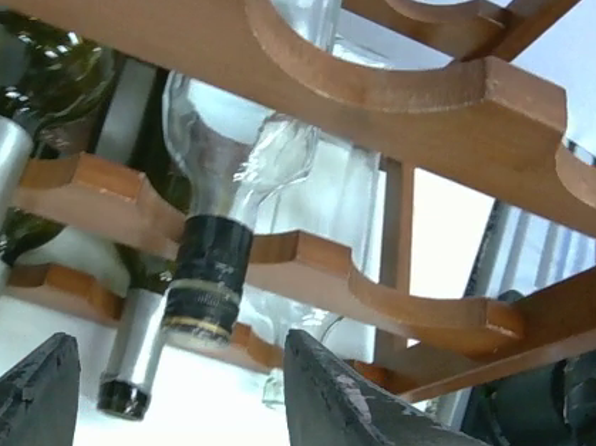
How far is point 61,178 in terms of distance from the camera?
0.764 ft

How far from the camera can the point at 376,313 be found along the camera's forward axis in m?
0.292

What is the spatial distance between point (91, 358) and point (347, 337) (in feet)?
0.552

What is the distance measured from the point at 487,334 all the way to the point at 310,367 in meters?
0.196

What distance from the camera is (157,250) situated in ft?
0.877

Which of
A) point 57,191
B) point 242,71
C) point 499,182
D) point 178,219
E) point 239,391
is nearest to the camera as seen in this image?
point 242,71

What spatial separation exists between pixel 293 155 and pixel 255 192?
22 mm

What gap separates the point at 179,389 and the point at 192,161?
172 millimetres

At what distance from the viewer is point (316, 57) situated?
18.2 cm

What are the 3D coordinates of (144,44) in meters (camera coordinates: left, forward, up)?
(0.043, 0.168, 0.049)

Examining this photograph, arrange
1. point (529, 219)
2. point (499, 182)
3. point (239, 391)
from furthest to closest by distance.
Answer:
1. point (529, 219)
2. point (239, 391)
3. point (499, 182)

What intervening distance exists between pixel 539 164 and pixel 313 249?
0.099 m

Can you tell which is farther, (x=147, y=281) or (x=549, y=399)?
(x=549, y=399)

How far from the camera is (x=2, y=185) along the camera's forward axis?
214 millimetres

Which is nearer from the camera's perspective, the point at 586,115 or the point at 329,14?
the point at 329,14

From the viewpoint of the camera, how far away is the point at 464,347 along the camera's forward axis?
0.308 m

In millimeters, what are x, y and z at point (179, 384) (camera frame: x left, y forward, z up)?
(72, 366, -99)

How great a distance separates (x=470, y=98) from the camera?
17.8 centimetres

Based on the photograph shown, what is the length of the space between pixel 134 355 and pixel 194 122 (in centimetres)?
14.0

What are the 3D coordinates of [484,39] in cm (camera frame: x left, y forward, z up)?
(-11.5, 42.6, 11.6)

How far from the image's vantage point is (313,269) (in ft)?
0.875

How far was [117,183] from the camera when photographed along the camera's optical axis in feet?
0.773
